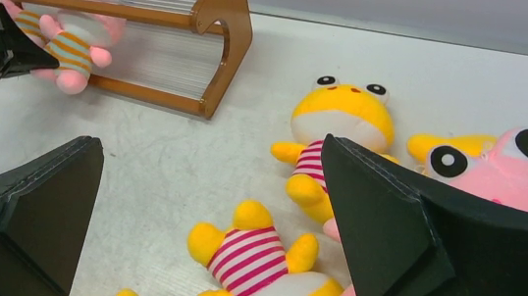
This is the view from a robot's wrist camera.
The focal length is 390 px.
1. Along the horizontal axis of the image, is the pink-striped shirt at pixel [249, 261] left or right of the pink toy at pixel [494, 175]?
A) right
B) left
B) left
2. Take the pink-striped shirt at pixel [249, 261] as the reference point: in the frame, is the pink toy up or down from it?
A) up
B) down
A) up
